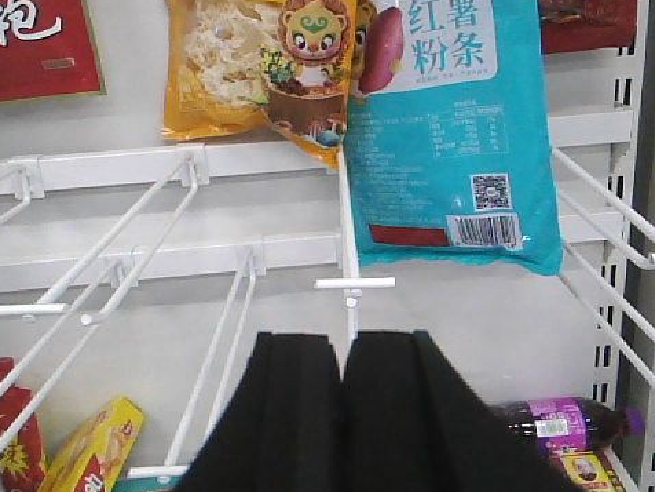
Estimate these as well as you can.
**Question:** Between the purple-labelled bottle at (560, 419) and the yellow box at (73, 485), what's closest to the camera?
**Answer:** The yellow box.

**Question:** What is the distance between the camera and the spot at pixel (615, 15)?
**Answer:** Roughly 0.549 meters.

**Question:** how much farther is the spot at pixel (555, 441) compared to the spot at pixel (501, 255)
**Answer:** Roughly 0.185 meters.

**Question:** Measured from the camera, is the spot at pixel (176, 189) farther than the spot at pixel (420, 156)? Return a boolean.
**Answer:** True

**Question:** Figure out the depth difference between the spot at pixel (351, 94) and the closer spot at pixel (366, 364)
**Answer:** Roughly 0.429 meters.

**Question:** Quick check: how far is the yellow box at (73, 485) from the spot at pixel (420, 156)?
**Answer:** Roughly 0.431 meters.

